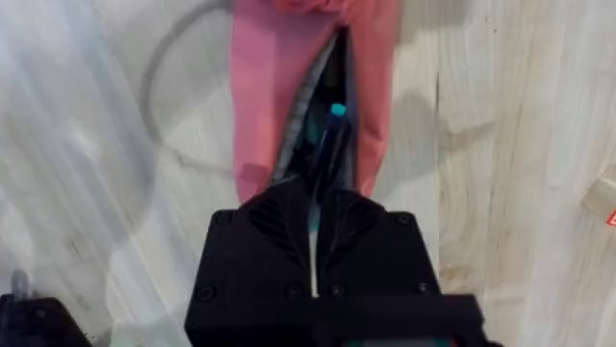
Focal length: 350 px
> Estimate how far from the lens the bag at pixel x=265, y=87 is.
193 mm.
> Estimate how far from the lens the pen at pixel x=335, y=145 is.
191 mm.
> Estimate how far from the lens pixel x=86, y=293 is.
353 mm.
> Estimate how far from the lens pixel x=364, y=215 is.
163 mm.
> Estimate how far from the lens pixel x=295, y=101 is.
205 mm.
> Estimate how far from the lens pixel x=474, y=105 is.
275 mm.
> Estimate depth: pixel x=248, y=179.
211 mm.
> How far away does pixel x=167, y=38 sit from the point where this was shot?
246 mm.
